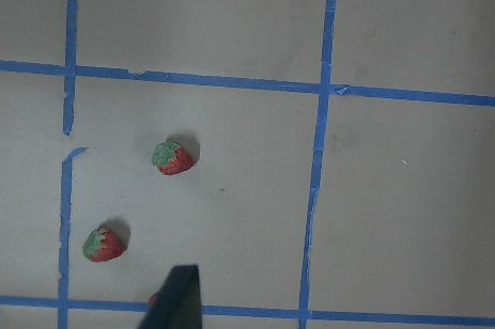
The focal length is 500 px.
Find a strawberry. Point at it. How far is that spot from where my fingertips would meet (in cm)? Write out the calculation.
Where the fingertips would meet: pixel (348, 274), depth ≈ 16.0 cm
Strawberry: pixel (172, 158), depth ≈ 46.1 cm
Forward = object depth - fingertip depth = 46.1 - 16.0 = 30.1 cm
Right of the fingertips ≈ -14.0 cm
Down from the fingertips ≈ 0.1 cm
Straight-line distance = √(forward² + right² + down²) = √(30.1² + (-14.0)² + 0.1²) = 33.2 cm
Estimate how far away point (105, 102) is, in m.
0.479
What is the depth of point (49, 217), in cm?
48.8
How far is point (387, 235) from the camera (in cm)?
51.4
